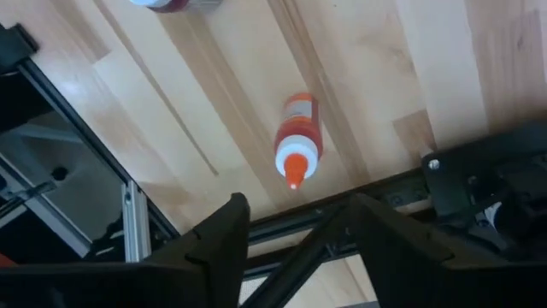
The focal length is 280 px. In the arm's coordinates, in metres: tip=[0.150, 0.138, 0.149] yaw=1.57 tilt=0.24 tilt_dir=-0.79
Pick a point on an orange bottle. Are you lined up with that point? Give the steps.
Orange bottle: at (296, 139)
Spot straight below the gripper: (318, 85)
Gap right in the picture: about -0.010 m
Gap up in the picture: about -0.012 m
Picture right, in the arm's axes = (cos(yaw), sin(yaw)) = (cos(1.57), sin(1.57)) = (0.001, 1.000)
Picture up, in the arm's axes = (-sin(yaw), cos(yaw)) = (-1.000, 0.001)
Move = gap right * picture right + gap up * picture up = -0.010 * (0.001, 1.000) + (-0.012) * (-1.000, 0.001) = (0.012, -0.010) m
Target = tip + move = (0.150, 0.138) + (0.012, -0.010) = (0.162, 0.128) m
Distance to move = sqrt(0.012^2 + (-0.010)^2) = 0.016 m
Lined up (within 0.02 m)? 0.016 < 0.02, so yes
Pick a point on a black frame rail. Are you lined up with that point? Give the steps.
Black frame rail: at (479, 171)
Spot straight below the gripper: (318, 85)
Gap right in the picture: about 0.145 m
Gap up in the picture: about -0.062 m
Picture right, in the arm's axes = (cos(yaw), sin(yaw)) = (cos(1.57), sin(1.57)) = (0.001, 1.000)
Picture up, in the arm's axes = (-sin(yaw), cos(yaw)) = (-1.000, 0.001)
Move = gap right * picture right + gap up * picture up = 0.145 * (0.001, 1.000) + (-0.062) * (-1.000, 0.001) = (0.062, 0.145) m
Target = tip + move = (0.150, 0.138) + (0.062, 0.145) = (0.212, 0.283) m
Distance to move = sqrt(0.062^2 + 0.145^2) = 0.158 m
Lined up (within 0.02 m)? 0.158 >= 0.02, so no
